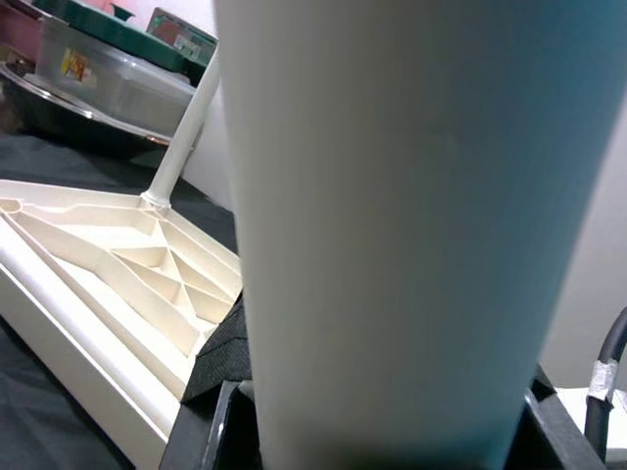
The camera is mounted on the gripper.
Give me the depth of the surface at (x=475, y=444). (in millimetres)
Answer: 63
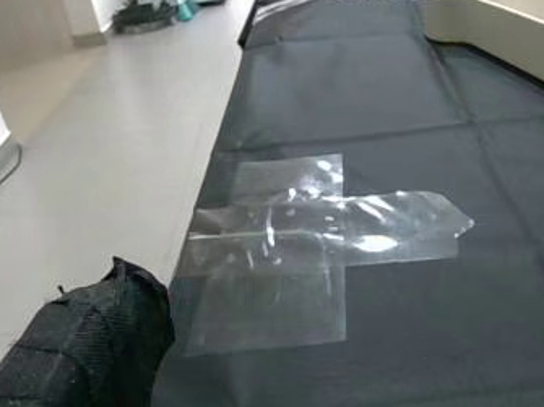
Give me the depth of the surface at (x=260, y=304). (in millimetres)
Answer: 243
